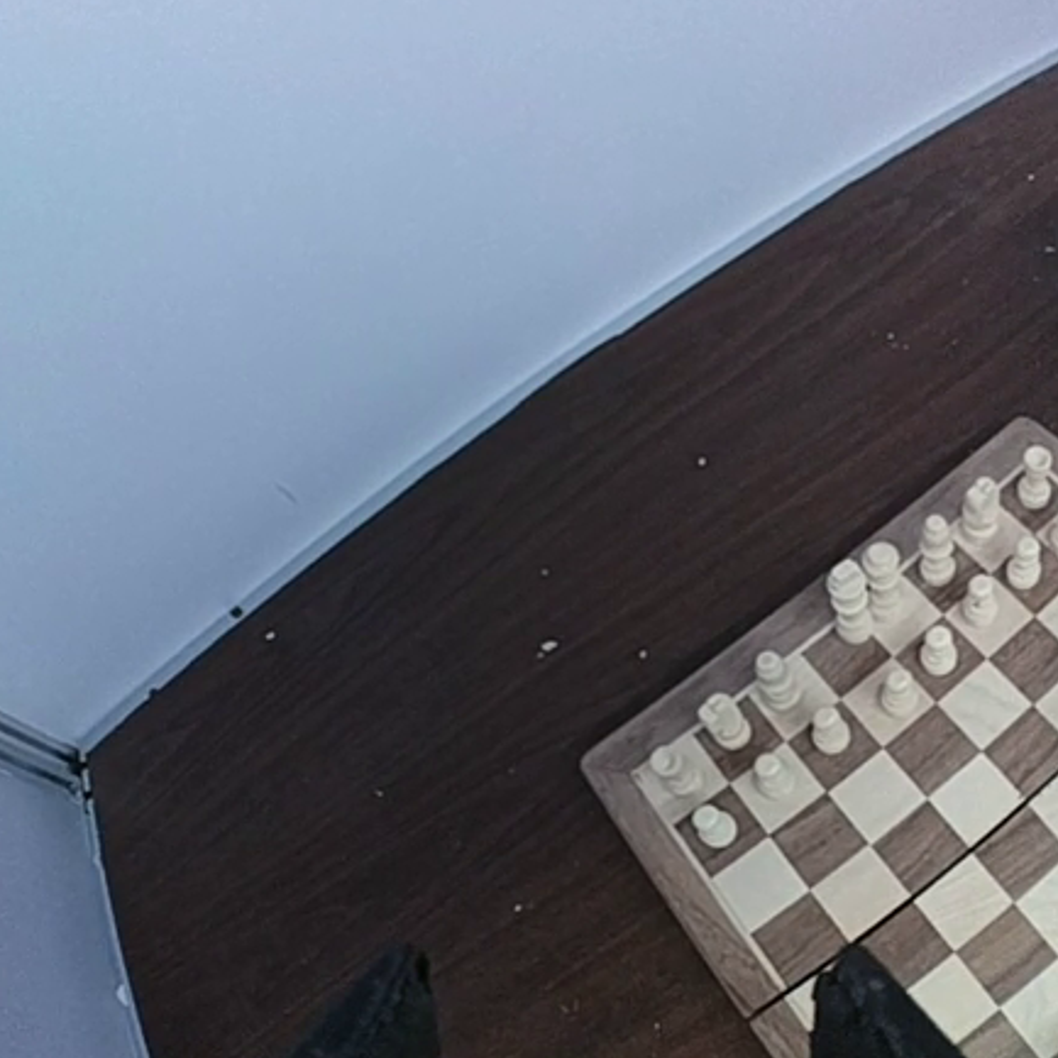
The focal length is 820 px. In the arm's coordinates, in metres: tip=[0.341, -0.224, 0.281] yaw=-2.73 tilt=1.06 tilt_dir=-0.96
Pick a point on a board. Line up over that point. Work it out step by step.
Board: at (1003, 836)
Going straight down, the gripper lands at: (834, 1025)
Offset right in the picture ≈ 0.078 m
Offset up in the picture ≈ 0.067 m
Picture right, in the arm's axes = (cos(yaw), sin(yaw)) = (cos(-2.73), sin(-2.73)) = (-0.916, -0.400)
Picture up, in the arm's axes = (-sin(yaw), cos(yaw)) = (0.400, -0.916)
Move = offset right · picture right + offset up · picture up = 0.078 · (-0.916, -0.400) + 0.067 · (0.400, -0.916) = (-0.045, -0.093) m
New position = tip + move = (0.341, -0.224) + (-0.045, -0.093) = (0.296, -0.317) m
Distance to move = √((-0.045)² + (-0.093)²) = 0.103 m
Lined up before the move (within 0.02 m)? 0.103 ≥ 0.02, so no
